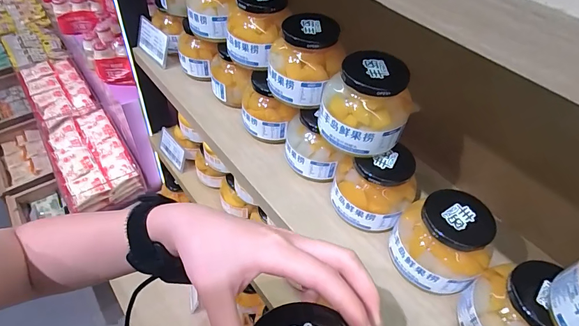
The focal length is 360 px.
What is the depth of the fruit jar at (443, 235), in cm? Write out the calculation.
Endpoints: (388, 240), (494, 240)
True size ≈ 10.6 cm
Size in the image = 494 - 388 = 106 px
Distance from the camera = focal length * true size / size in the image = 360 * 10.6 / 106 = 36.0 cm
